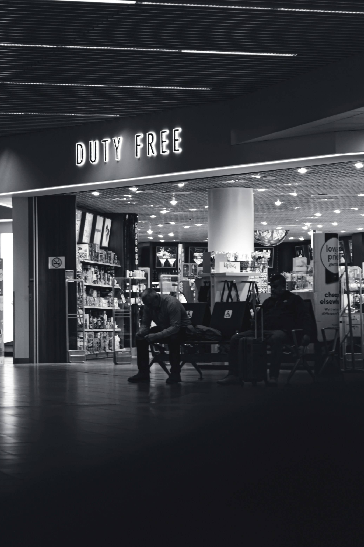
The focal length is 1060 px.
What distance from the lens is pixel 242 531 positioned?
10.5ft

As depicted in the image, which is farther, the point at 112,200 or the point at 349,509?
the point at 112,200

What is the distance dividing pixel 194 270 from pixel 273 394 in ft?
65.1

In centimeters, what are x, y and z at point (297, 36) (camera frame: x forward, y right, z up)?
(1216, 131, 268)

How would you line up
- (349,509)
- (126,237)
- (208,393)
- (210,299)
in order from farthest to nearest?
(126,237) > (210,299) > (208,393) > (349,509)

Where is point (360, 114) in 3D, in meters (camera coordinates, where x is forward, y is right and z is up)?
(13.39, 2.23, 1.98)

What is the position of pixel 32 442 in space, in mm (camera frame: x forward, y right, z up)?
(6424, -917, -1032)

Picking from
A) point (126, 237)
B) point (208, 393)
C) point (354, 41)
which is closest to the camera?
point (208, 393)

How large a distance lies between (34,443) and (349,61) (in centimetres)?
826

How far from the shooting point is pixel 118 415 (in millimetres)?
8144

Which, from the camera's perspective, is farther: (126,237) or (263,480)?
(126,237)

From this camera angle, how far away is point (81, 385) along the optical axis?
1260 cm

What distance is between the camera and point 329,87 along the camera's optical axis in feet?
44.3

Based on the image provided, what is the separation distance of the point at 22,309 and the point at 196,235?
14.3 metres

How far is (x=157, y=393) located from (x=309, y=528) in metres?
8.11

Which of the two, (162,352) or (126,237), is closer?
(162,352)

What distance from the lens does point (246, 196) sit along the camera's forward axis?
2013 centimetres

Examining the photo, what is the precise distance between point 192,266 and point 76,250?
6.35 meters

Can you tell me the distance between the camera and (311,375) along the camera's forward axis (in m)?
11.3

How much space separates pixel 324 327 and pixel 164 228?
52.6 feet

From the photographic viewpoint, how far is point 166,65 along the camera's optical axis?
1335cm

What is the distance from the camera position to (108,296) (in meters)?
22.8

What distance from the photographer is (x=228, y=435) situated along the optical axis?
18.5 feet
